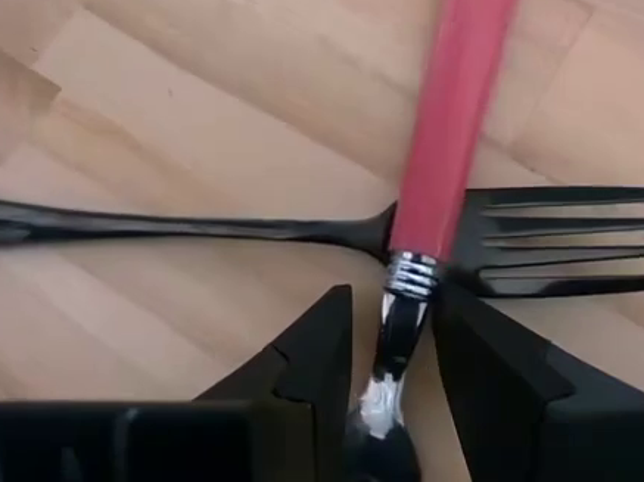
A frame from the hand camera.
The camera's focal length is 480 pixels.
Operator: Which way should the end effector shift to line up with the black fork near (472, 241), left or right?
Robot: right
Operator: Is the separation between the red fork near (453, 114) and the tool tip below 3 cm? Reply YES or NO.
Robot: NO
